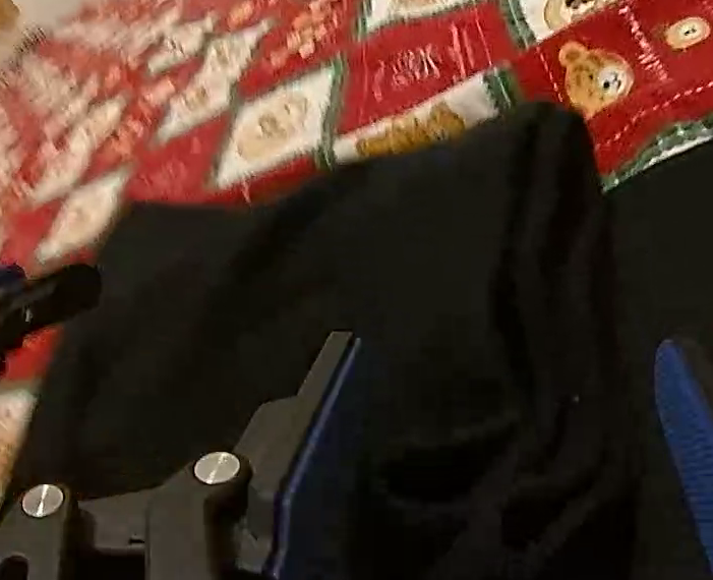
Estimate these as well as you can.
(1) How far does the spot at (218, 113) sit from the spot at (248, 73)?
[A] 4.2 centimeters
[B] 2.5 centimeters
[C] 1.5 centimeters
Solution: [A] 4.2 centimeters
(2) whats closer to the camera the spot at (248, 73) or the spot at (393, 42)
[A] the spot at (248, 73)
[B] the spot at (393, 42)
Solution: [B] the spot at (393, 42)
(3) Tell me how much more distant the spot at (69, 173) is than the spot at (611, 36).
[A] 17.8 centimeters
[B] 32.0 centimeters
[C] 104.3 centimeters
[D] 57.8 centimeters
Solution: [B] 32.0 centimeters
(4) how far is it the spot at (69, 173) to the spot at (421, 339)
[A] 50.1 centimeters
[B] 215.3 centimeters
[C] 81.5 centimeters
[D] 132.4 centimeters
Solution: [A] 50.1 centimeters
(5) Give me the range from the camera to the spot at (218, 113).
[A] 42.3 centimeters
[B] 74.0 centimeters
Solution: [A] 42.3 centimeters
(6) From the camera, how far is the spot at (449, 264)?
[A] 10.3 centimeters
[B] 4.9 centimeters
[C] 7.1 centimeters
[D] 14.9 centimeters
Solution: [D] 14.9 centimeters
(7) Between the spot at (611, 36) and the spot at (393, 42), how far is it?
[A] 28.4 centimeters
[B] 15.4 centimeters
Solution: [B] 15.4 centimeters
